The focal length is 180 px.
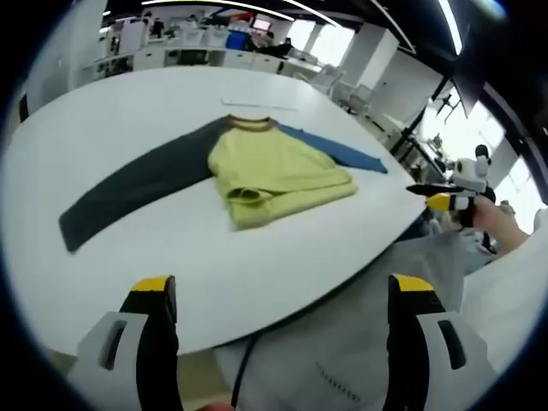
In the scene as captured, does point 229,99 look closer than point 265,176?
No

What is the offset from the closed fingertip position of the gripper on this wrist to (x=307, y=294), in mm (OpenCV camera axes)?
(39, 78, 104)

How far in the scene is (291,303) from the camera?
0.698 feet

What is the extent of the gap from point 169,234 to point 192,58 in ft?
11.011

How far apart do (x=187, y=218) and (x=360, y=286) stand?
0.993 ft

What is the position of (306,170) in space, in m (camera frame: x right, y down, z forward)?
(0.057, -0.069, 0.400)

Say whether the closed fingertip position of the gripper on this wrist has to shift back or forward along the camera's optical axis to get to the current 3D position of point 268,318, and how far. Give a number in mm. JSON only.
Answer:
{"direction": "forward", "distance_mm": 66}

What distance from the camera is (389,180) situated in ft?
1.820

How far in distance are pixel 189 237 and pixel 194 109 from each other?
0.395 metres

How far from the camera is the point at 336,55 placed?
392.5cm

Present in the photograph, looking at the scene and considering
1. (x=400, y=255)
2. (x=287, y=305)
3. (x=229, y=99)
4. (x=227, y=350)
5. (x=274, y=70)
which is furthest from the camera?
(x=274, y=70)

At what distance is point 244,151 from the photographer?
366 millimetres

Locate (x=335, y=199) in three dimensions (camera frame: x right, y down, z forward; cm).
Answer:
(11.4, -0.5, 37.7)

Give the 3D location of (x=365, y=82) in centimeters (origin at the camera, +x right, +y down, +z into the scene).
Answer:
(197.1, -280.6, 328.4)

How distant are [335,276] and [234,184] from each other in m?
0.223

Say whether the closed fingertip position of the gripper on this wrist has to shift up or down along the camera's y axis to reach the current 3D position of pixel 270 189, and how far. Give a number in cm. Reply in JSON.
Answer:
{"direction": "up", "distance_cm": 7.1}

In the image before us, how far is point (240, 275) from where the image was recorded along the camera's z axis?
216mm

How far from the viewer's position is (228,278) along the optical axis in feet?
0.680

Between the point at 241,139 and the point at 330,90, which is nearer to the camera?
the point at 241,139

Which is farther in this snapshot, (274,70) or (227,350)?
(274,70)

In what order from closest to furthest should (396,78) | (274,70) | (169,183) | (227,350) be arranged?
1. (227,350)
2. (169,183)
3. (274,70)
4. (396,78)

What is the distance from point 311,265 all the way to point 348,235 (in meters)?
0.109

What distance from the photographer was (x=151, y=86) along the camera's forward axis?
1.519ft

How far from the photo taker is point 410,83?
2995mm

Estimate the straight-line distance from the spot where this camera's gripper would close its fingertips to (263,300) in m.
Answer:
0.111

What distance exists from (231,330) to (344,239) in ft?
0.794

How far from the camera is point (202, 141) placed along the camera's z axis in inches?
13.55
